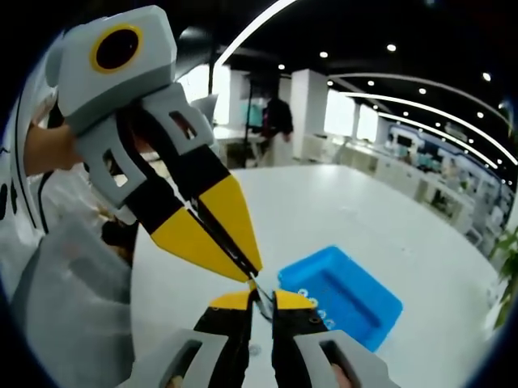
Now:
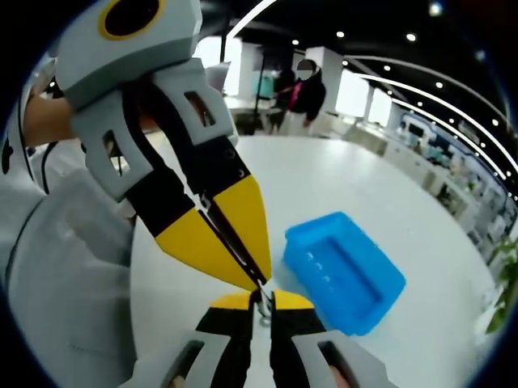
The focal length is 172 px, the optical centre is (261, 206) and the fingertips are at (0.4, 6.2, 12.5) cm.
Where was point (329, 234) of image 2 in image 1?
[323, 267]
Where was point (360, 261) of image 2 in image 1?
[356, 291]
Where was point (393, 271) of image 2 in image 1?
[390, 297]
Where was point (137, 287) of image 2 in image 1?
[138, 319]
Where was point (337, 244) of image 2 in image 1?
[332, 276]
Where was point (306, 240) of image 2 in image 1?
[300, 277]
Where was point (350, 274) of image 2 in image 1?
[347, 304]
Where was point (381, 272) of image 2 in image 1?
[377, 299]
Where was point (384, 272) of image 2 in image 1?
[381, 300]
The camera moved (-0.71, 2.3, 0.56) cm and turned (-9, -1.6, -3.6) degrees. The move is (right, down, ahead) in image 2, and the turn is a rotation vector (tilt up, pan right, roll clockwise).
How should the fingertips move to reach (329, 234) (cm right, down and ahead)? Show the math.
Match in image 1: (323, 267)
Lens distortion: small
With the camera's turn undone = (323, 267) rotated by (9, 1.6, 3.6) degrees = (323, 242)
Parallax in y = 242 - 234 = 8 px, too small to triangulate
Depth by eye ≈ 28.7 cm
Right of the camera ≈ 12.3 cm
Down from the camera ≈ 5.0 cm
Offset = (right, down, depth) - fingertips = (12.3, 5.0, 28.7) - (0.4, 6.2, 12.5) = (11.9, -1.2, 16.2) cm
Between the fingers? no
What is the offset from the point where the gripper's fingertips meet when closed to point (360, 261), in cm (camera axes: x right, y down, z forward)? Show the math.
Match in image 1: (356, 291)
Lens distortion: too large to triangulate
Depth by eye ≈ 23.8 cm
Right of the camera ≈ 16.4 cm
Down from the camera ≈ 9.1 cm
Offset = (right, down, depth) - fingertips = (16.4, 9.1, 23.8) - (0.4, 6.2, 12.5) = (16.0, 2.9, 11.3) cm
Between the fingers? no
